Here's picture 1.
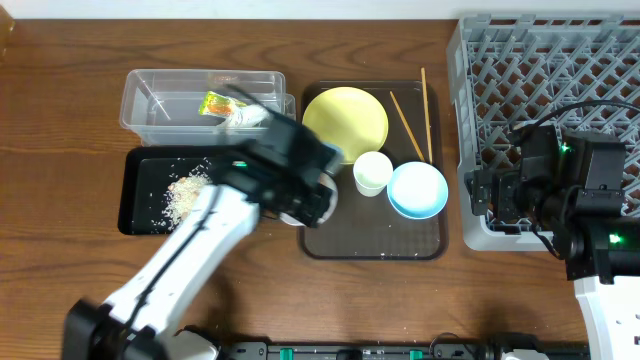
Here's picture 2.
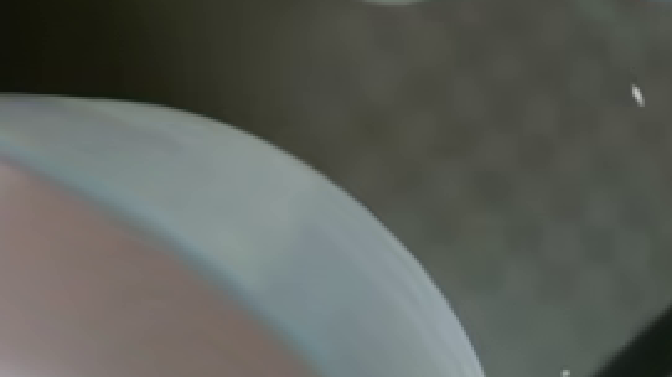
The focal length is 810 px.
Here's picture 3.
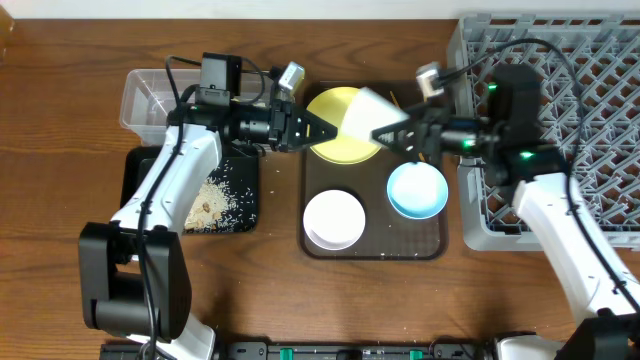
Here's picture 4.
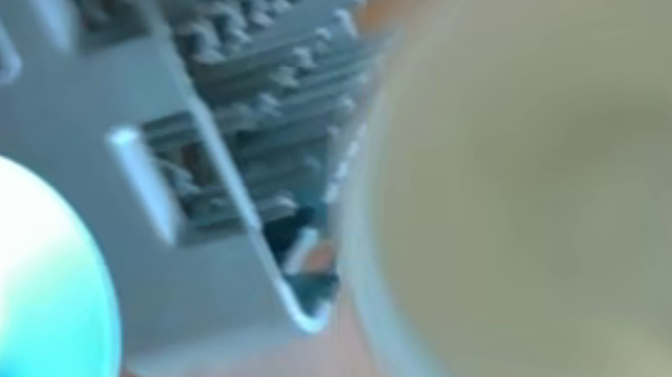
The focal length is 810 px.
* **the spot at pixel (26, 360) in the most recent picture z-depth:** 355 mm
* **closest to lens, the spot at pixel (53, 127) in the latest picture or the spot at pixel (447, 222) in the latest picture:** The spot at pixel (447, 222) in the latest picture
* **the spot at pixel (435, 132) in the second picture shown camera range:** 226 mm
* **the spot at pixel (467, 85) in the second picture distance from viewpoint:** 227 mm
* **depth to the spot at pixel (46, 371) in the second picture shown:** 143 mm
